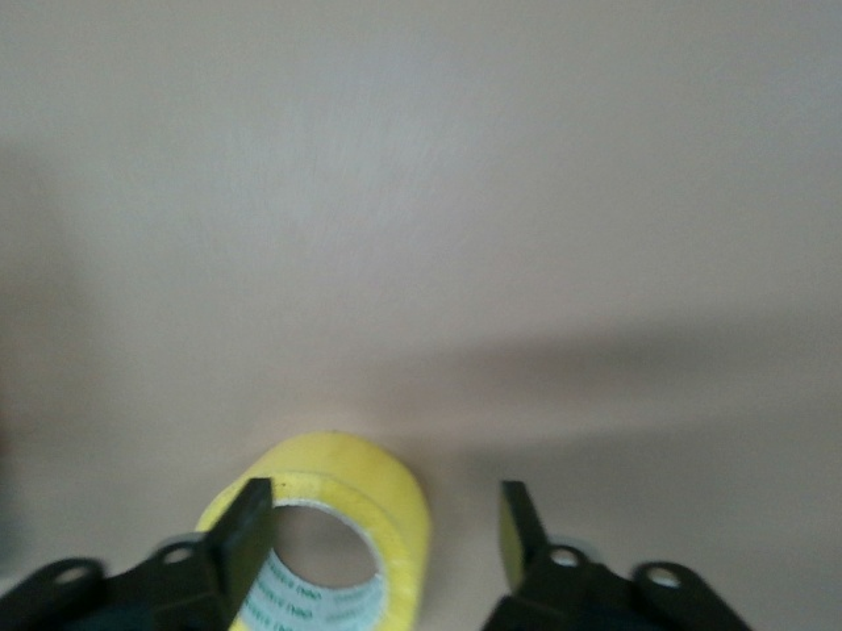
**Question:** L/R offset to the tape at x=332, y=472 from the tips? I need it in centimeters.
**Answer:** Something like 2.4 centimeters to the left.

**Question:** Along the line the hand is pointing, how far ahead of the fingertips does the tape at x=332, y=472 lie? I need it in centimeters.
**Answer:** That'd be 3.0 centimeters.

